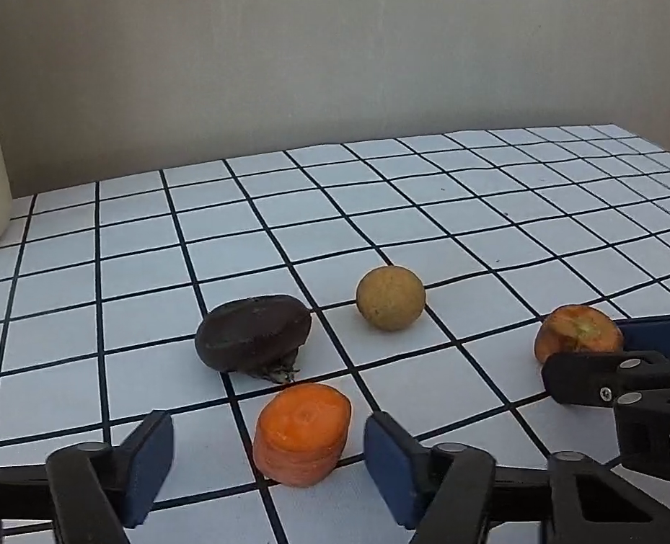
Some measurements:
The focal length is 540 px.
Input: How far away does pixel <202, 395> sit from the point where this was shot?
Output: 0.190 meters.
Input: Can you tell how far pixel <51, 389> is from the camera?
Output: 0.187 meters.
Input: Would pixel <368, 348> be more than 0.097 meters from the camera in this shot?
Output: Yes.
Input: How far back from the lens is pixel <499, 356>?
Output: 0.213 meters.
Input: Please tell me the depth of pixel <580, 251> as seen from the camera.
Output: 0.289 meters.
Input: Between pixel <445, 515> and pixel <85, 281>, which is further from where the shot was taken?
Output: Pixel <85, 281>.
